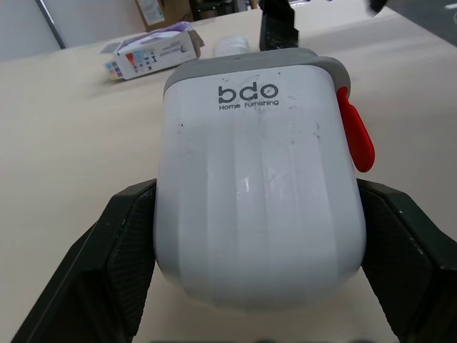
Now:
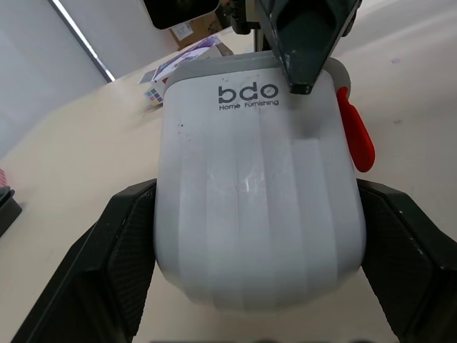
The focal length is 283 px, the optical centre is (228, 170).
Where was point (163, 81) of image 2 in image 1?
[127, 55]
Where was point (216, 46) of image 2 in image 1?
[187, 32]
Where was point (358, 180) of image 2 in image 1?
on the gripper
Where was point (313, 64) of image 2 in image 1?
moved
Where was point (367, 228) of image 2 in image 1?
on the gripper
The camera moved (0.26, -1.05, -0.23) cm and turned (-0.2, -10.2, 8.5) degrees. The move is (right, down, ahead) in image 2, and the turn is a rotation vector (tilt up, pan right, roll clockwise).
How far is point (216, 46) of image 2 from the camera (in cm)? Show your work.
Same point in image 1: (187, 32)
Lens distortion: small
Without the rotation = (187, 32) rotated by (0.2, 10.2, -8.5) degrees = (218, 37)
Parallax in y = 37 - 46 = -9 px, too small to triangulate
Depth by eye ≈ 34.0 cm
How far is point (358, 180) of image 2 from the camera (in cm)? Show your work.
Same point in image 1: it moves with the camera, so can't triangulate
Depth by eye ≈ 9.2 cm
